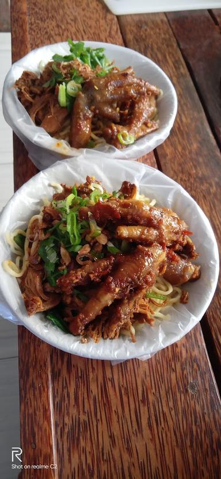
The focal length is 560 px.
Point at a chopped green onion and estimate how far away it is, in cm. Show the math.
Location: (73, 229)
Edge pixels: (70, 211), (75, 245)
Size in pixels = √((75 - 70)² + (245 - 211)²) = 34 px
True size ≈ 2.6 cm
Distance = focal length × true size / size in pixels = 560 × 2.6 / 34 = 42.8 cm
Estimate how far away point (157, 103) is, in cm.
58.3
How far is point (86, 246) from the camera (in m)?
0.433
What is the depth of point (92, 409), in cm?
41.7
